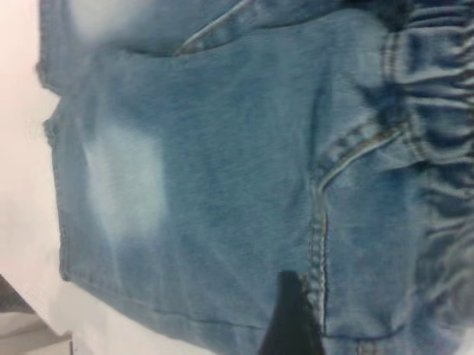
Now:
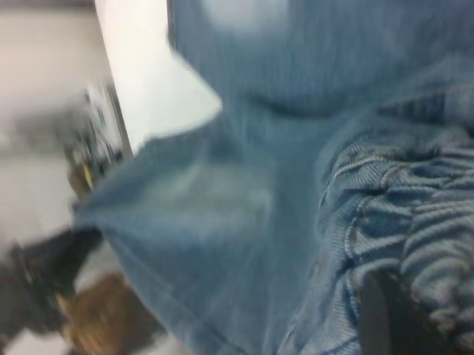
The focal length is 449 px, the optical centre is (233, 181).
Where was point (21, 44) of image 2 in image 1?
out of view
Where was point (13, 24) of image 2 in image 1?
out of view
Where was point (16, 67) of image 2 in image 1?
out of view
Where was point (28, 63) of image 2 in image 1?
out of view
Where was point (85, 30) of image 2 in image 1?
out of view
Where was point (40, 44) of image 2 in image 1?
out of view
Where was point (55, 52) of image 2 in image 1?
out of view
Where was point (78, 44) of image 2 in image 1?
out of view
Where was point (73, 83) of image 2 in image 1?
out of view
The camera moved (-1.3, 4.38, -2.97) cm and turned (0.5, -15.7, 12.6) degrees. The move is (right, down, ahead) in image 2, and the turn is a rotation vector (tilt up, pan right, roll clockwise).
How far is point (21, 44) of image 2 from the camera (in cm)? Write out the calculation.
In image 1: out of view, so can't triangulate
Estimated depth ≈ 96.9 cm
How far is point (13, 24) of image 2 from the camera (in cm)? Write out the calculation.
In image 1: out of view, so can't triangulate
Estimated depth ≈ 95.4 cm
